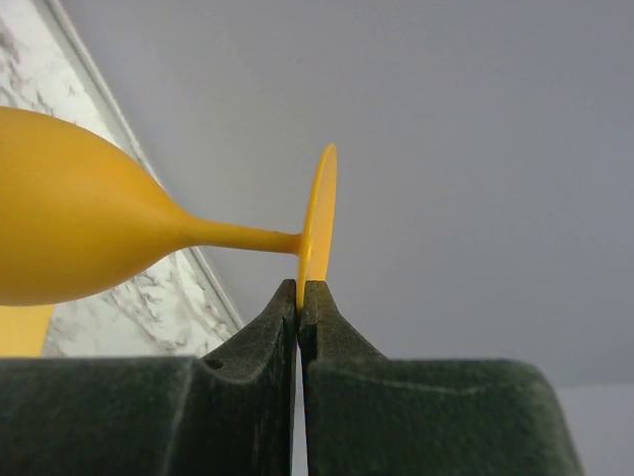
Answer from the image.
The depth at point (x=337, y=55) is 0.478 meters.
The depth at point (x=418, y=158) is 0.491 meters.
The depth at point (x=486, y=330) is 0.554 meters.
